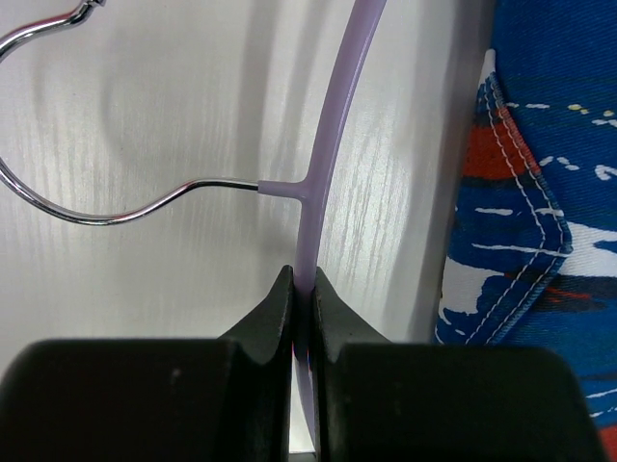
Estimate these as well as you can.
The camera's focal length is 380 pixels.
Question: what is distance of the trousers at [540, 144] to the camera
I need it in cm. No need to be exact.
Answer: ~12 cm

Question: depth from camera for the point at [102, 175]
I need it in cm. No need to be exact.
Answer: ~13 cm

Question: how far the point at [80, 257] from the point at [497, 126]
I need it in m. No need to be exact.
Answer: ~0.16 m

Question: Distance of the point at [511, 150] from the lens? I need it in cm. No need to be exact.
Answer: ~13 cm

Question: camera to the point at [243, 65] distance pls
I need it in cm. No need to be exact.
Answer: ~13 cm

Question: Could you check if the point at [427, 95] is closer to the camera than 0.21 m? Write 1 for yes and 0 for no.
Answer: 1

